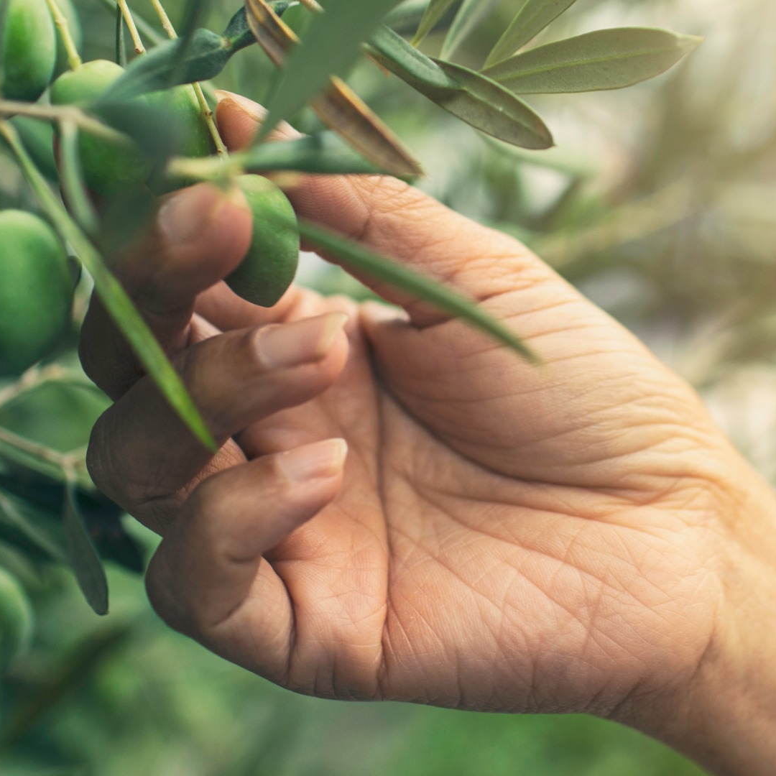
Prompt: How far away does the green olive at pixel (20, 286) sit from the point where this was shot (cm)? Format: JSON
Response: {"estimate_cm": 18.5}

